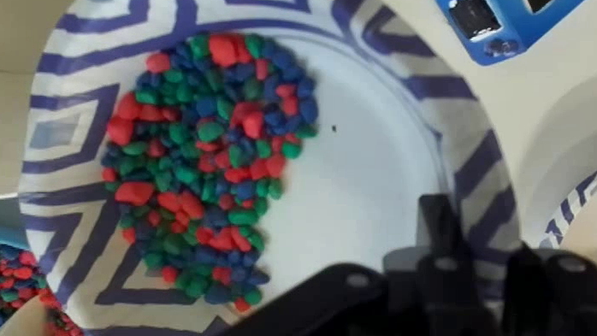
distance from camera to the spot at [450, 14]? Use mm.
330 mm

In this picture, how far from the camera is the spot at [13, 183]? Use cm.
22.6 cm

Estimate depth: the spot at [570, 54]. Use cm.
39.1 cm

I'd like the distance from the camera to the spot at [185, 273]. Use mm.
214 mm

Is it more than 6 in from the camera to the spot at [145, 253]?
yes

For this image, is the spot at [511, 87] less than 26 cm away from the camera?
no

